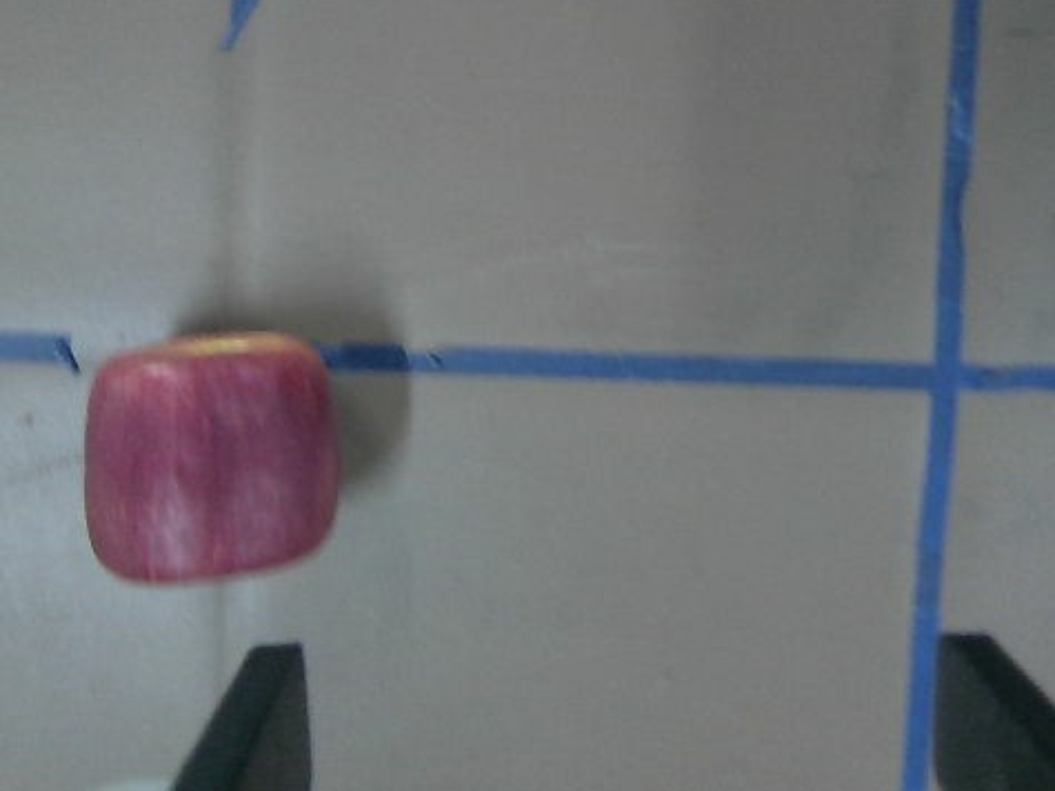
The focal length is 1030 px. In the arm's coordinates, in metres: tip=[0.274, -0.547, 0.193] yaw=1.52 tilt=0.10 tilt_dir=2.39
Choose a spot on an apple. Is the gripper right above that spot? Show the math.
Apple: at (209, 438)
Spot straight below the gripper: (537, 436)
Error right in the image: about -0.097 m
Error up in the image: about 0.012 m
Image right, in the arm's axes = (cos(yaw), sin(yaw)) = (cos(1.52), sin(1.52)) = (0.051, 0.999)
Image up, in the arm's axes = (-sin(yaw), cos(yaw)) = (-0.999, 0.051)
Move = error right * image right + error up * image up = -0.097 * (0.051, 0.999) + 0.012 * (-0.999, 0.051) = (-0.017, -0.096) m
Goal = tip + move = (0.274, -0.547) + (-0.017, -0.096) = (0.257, -0.643) m
Length of the move = sqrt((-0.017)^2 + (-0.096)^2) = 0.097 m
Lined up (within 0.02 m)? 0.097 >= 0.02, so no
